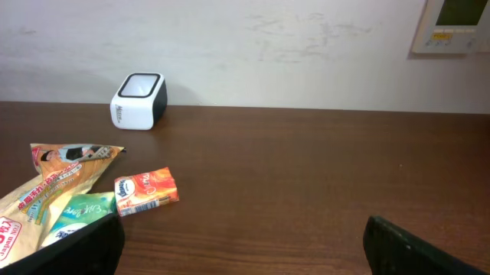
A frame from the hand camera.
- In this image, would the yellow snack packet at [70, 165] be right or left of the orange packet at [147, 189]?
- Left
- Left or right in the image: which way should the green packet at [89, 206] be moved to line up with the gripper?
- Right
